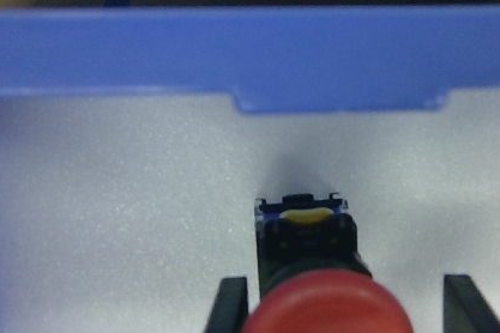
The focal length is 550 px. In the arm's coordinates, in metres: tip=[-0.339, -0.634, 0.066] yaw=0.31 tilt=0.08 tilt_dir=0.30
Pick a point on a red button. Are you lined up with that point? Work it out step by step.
Red button: at (329, 332)
Where the gripper would land: (345, 310)
Offset right in the image ≈ -0.008 m
Offset up in the image ≈ 0.010 m (measured in the arm's xy plane; from this camera angle, the point appears below the landing spot)
Image right, in the arm's axes = (cos(yaw), sin(yaw)) = (cos(0.31), sin(0.31)) = (0.952, 0.305)
Image up, in the arm's axes = (-sin(yaw), cos(yaw)) = (-0.305, 0.952)
Move = offset right · image right + offset up · image up = -0.008 · (0.952, 0.305) + 0.010 · (-0.305, 0.952) = (-0.011, 0.007) m
Target = tip + move = (-0.339, -0.634) + (-0.011, 0.007) = (-0.350, -0.627) m
Distance to move = √((-0.011)² + 0.007²) = 0.013 m
Lined up (within 0.02 m)? 0.013 < 0.02, so yes
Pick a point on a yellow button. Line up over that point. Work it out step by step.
Yellow button: at (296, 216)
Where the gripper would land: (345, 310)
Offset right in the image ≈ -0.013 m
Offset up in the image ≈ 0.026 m
Image right, in the arm's axes = (cos(yaw), sin(yaw)) = (cos(0.31), sin(0.31)) = (0.952, 0.305)
Image up, in the arm's axes = (-sin(yaw), cos(yaw)) = (-0.305, 0.952)
Move = offset right · image right + offset up · image up = -0.013 · (0.952, 0.305) + 0.026 · (-0.305, 0.952) = (-0.020, 0.021) m
Target = tip + move = (-0.339, -0.634) + (-0.020, 0.021) = (-0.359, -0.613) m
Distance to move = √((-0.020)² + 0.021²) = 0.029 m
Already lined up (within 0.02 m)? 0.029 ≥ 0.02, so no
